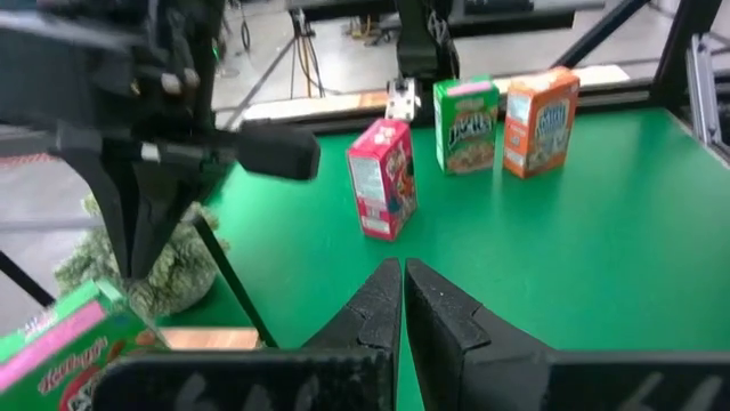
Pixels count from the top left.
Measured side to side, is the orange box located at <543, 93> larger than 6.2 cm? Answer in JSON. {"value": true}
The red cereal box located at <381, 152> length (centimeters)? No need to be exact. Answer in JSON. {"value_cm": 14}
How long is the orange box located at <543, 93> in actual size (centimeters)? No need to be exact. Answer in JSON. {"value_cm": 13}
